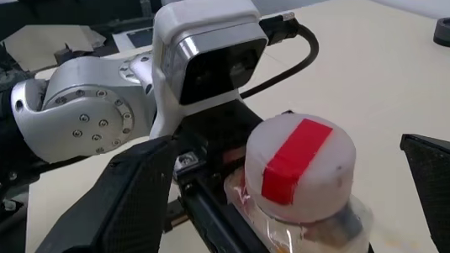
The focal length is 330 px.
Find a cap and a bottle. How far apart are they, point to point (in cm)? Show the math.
Cap: at (299, 161), depth ≈ 11.4 cm
Bottle: at (290, 191), depth ≈ 11.3 cm
Gap across the image ≈ 1.0 cm
Depth gap = 11.4 − 11.3 = 0.1 cm
Total distance = √(gap across the image² + depth gap²) = √(1.0² + 0.1²) = 1.0 cm
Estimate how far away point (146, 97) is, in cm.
23.4
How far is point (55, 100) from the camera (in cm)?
21.6
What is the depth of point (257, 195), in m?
0.12
